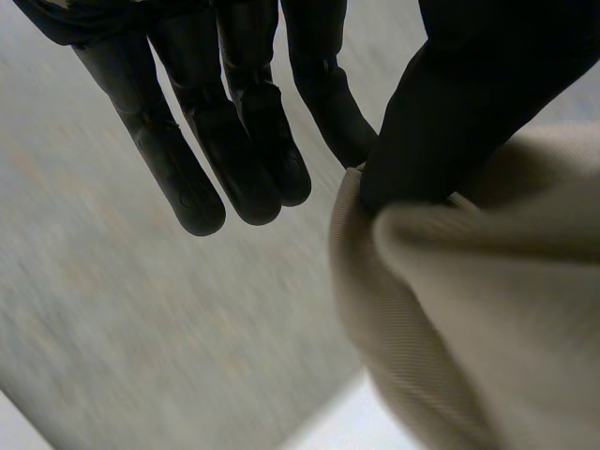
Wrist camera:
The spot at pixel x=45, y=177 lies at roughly 55 cm from the camera.
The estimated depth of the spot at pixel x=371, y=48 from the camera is 63 cm.
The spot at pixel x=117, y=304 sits 55 cm from the camera.
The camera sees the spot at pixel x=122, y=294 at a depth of 56 cm.
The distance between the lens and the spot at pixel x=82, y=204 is 55 cm.
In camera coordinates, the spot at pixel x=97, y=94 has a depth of 57 cm.
